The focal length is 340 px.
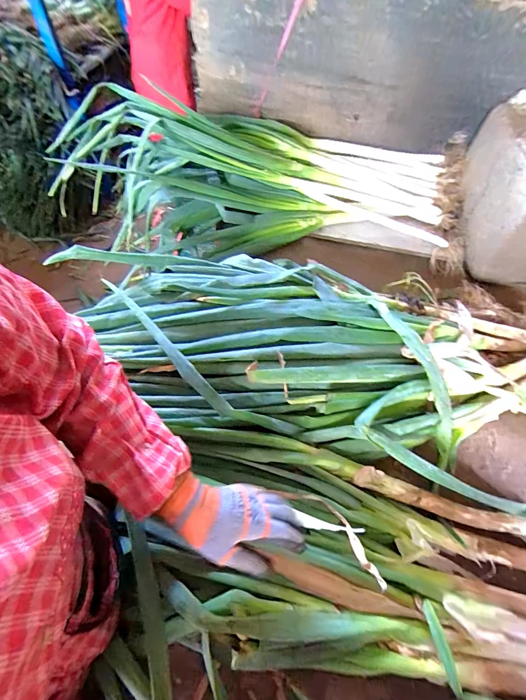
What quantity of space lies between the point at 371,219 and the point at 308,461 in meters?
0.615

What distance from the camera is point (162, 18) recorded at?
157.7cm

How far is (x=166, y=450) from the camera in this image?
0.377 meters

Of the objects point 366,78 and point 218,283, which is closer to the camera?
point 218,283

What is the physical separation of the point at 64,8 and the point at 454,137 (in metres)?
2.308

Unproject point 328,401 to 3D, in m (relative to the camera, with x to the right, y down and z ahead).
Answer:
(0.103, 0.080, 0.527)

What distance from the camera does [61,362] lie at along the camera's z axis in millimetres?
329

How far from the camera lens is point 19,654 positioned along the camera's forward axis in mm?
217

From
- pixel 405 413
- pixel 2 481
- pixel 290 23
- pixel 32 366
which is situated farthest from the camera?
pixel 290 23

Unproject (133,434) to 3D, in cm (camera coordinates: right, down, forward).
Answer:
(-14.4, 9.4, 37.4)

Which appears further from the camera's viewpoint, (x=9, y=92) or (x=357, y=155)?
(x=9, y=92)

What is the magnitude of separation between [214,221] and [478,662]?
909mm

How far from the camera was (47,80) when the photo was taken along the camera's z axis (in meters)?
1.557

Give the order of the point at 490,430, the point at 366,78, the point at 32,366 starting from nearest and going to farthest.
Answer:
the point at 32,366 < the point at 490,430 < the point at 366,78

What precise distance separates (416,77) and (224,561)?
3.389 feet

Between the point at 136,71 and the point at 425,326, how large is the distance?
200.4cm

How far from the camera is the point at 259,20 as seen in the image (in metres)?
0.765

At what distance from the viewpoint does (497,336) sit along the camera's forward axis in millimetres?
636

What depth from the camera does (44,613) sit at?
241 mm

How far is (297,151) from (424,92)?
0.323 metres

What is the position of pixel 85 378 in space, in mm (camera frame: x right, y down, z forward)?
(-187, 30, 355)

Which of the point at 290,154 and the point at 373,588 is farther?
the point at 290,154

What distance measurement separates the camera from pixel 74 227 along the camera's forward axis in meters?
2.063
